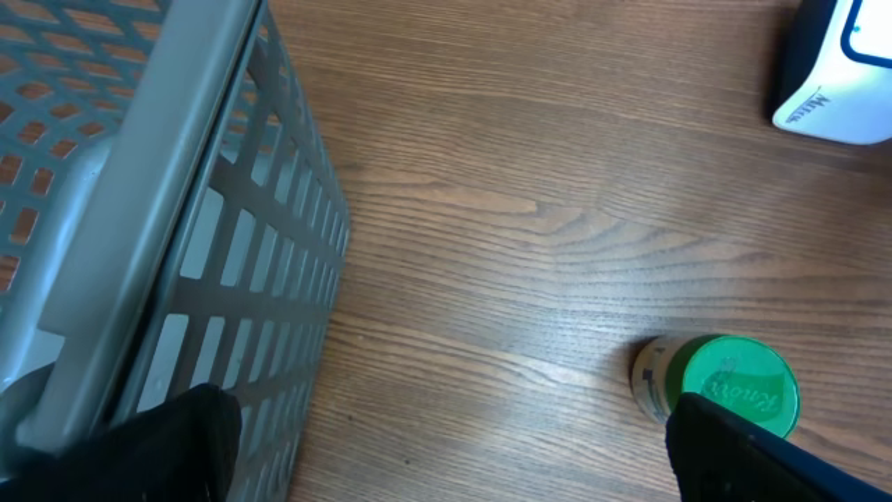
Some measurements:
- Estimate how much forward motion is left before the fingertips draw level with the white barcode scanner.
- 0.270 m
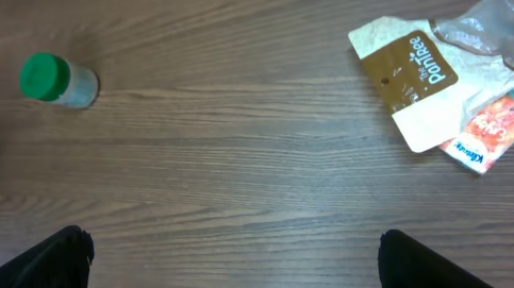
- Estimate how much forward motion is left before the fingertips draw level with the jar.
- 0.364 m
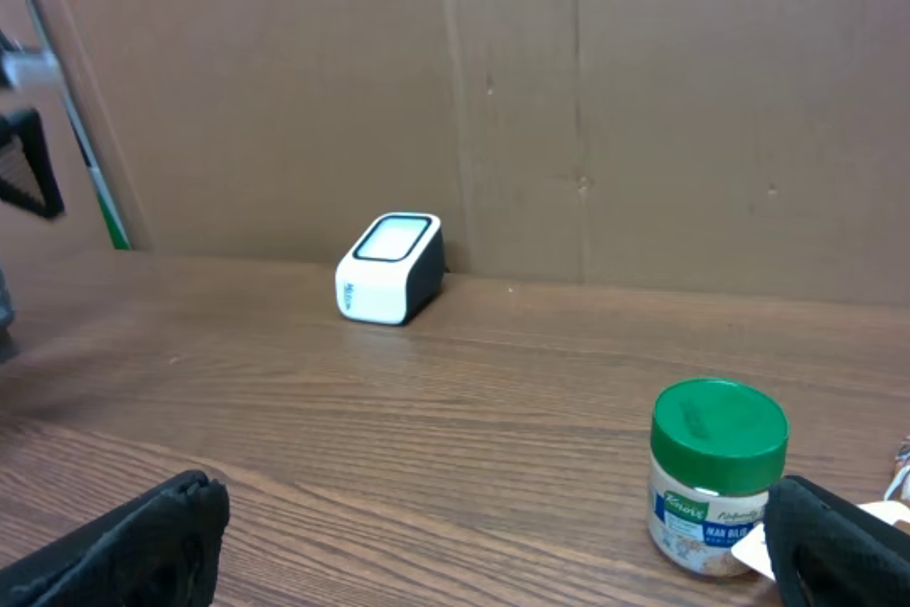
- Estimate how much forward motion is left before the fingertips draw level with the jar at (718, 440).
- 0.138 m
